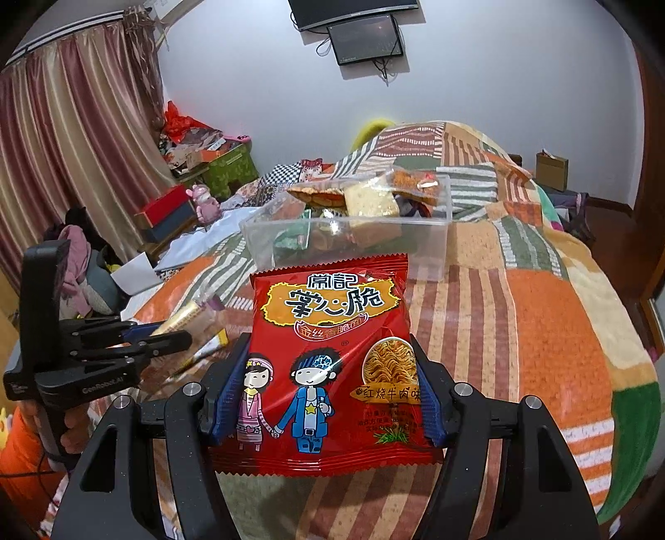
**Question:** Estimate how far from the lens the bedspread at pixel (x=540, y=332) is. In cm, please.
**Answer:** 16.3 centimetres.

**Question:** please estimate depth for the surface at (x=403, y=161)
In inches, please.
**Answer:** 20.8 inches.

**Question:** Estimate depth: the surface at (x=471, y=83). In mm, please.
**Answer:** 989 millimetres.

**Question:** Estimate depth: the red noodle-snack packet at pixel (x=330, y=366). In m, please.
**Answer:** 0.093 metres.

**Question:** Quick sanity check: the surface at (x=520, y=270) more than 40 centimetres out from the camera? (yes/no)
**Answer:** No.

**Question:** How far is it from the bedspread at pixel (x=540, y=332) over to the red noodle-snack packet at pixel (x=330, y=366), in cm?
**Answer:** 20.0 centimetres.

